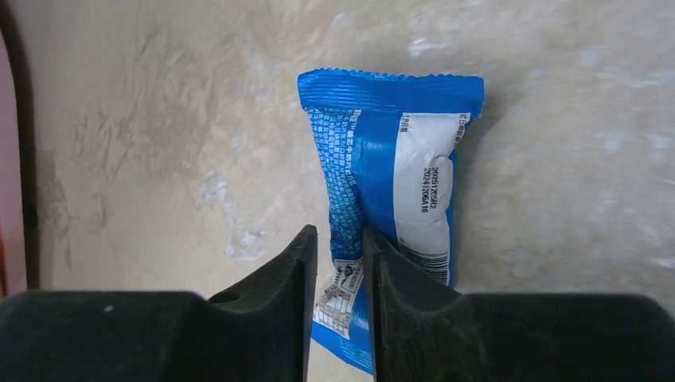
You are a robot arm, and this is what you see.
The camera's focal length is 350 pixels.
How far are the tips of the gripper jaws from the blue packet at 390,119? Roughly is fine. Looks like 6 cm.
